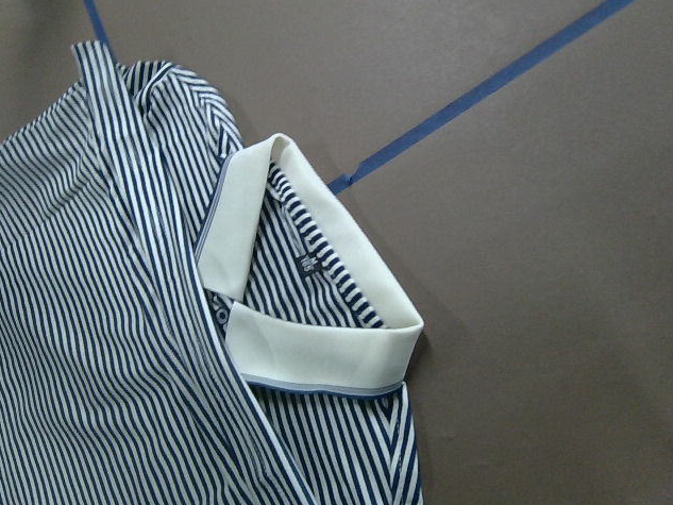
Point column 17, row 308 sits 15.5 in from the camera.
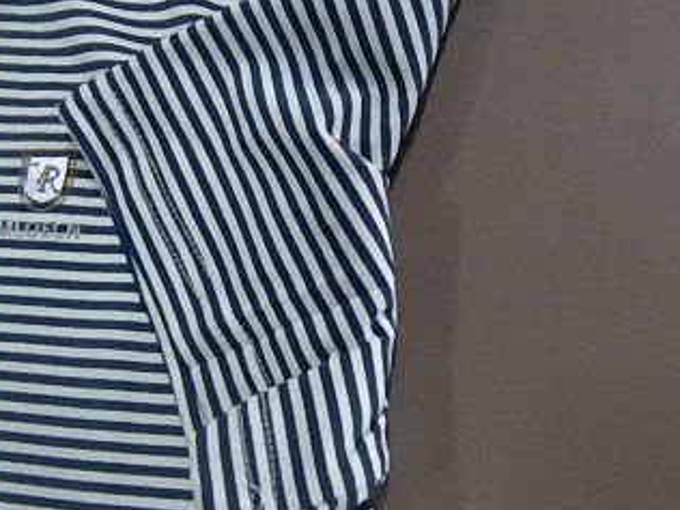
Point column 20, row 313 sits 13.3 in from the camera.
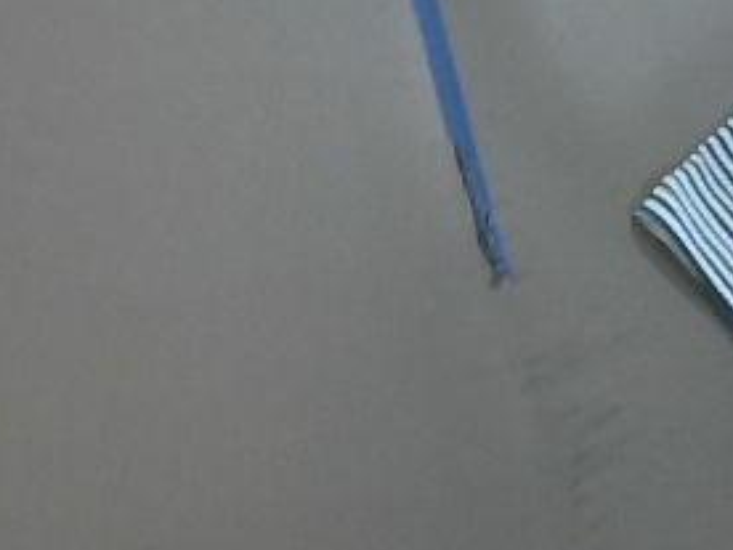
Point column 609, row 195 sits 18.5 in from the camera.
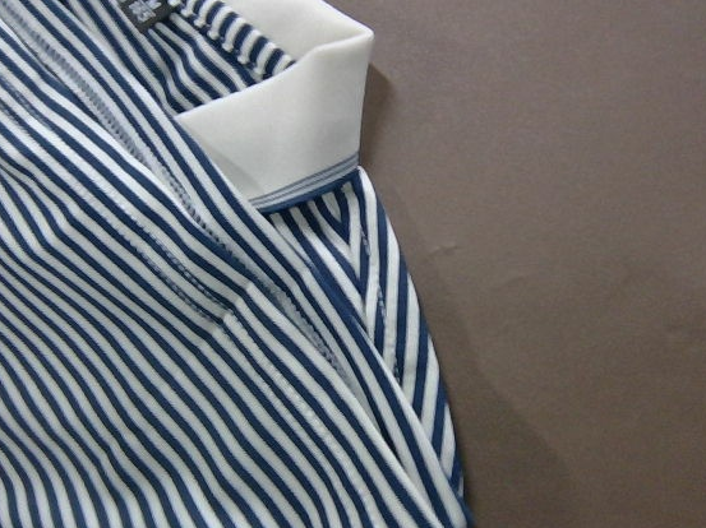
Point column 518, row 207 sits 6.5 in from the camera.
